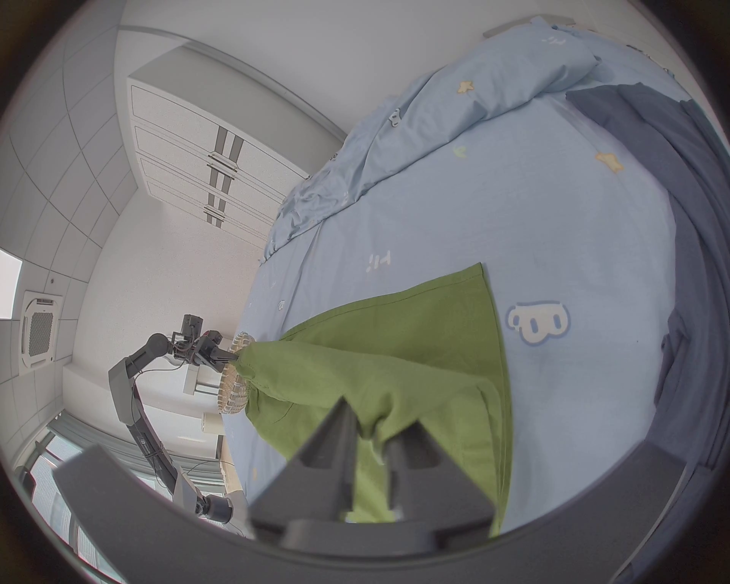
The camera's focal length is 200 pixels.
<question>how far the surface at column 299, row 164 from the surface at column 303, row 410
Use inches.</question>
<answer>51.3 inches</answer>
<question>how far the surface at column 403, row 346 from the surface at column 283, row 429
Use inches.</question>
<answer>9.9 inches</answer>
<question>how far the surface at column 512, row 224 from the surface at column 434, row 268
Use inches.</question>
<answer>4.0 inches</answer>
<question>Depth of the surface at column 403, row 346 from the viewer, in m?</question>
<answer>0.211 meters</answer>
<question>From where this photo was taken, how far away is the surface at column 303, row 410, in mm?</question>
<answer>251 millimeters</answer>
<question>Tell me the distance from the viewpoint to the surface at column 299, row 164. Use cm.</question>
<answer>106.2 centimeters</answer>
